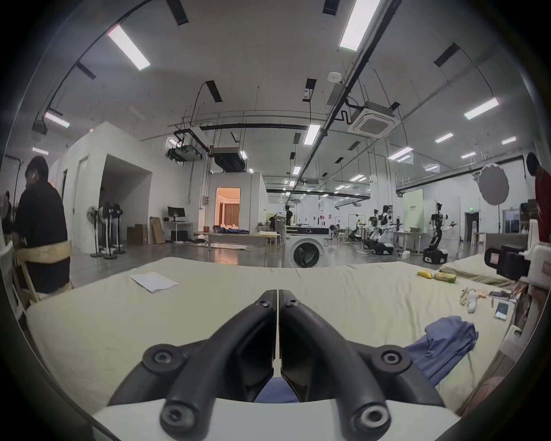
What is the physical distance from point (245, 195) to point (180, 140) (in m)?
3.55

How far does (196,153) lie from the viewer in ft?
18.06

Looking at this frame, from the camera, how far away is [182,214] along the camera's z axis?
5457mm

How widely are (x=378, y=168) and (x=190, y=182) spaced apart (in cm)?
845.6

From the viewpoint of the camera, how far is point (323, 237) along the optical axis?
207.7cm

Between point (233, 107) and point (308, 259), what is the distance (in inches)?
243.37

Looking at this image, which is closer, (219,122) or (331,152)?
(219,122)

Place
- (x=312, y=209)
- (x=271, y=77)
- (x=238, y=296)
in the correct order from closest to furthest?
(x=238, y=296) < (x=271, y=77) < (x=312, y=209)

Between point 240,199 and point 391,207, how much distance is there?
22.410ft

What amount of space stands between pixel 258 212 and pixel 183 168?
379.4 cm

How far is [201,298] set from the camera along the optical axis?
0.55m

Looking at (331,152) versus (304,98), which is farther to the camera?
(331,152)

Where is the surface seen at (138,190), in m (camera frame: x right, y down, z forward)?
(-4.597, -1.019, 4.118)

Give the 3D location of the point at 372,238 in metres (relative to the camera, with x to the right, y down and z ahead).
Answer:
(3.473, 0.631, 5.180)

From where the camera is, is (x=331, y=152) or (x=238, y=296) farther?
(x=331, y=152)

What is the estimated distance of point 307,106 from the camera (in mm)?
5110

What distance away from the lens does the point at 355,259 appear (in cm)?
406.8

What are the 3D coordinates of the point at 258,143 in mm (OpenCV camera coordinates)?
(-971, -4239, 8298)

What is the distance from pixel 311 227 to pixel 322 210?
6497 mm

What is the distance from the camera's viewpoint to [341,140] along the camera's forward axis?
732.8cm

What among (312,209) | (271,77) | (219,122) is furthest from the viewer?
(312,209)

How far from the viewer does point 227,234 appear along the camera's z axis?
1850mm

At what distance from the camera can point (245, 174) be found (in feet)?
22.99
